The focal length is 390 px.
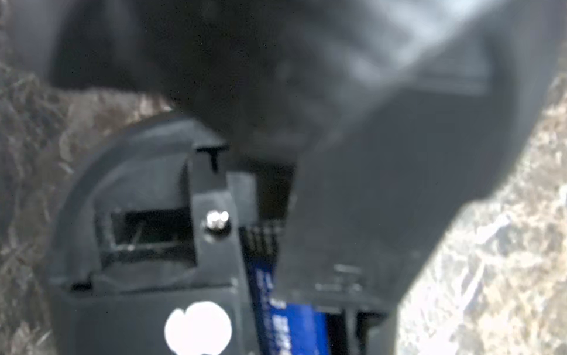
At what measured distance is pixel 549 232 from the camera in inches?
4.88

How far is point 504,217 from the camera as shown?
12.0 centimetres

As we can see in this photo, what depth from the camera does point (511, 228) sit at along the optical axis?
12.1 centimetres

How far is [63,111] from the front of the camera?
0.092 meters

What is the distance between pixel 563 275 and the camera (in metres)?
0.124

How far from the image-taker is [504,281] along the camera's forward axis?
11.9cm

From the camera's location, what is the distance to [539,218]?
0.124m

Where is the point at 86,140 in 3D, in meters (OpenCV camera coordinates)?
(-0.049, -0.008, 0.093)

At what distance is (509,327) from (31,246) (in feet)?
0.429

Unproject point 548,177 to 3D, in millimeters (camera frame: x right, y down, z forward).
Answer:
(76, 1, 125)

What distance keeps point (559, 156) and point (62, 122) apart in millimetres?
139

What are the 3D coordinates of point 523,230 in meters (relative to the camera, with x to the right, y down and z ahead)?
(0.068, 0.015, 0.122)

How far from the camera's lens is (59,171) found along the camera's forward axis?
0.297 feet

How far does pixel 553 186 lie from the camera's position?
4.94 inches
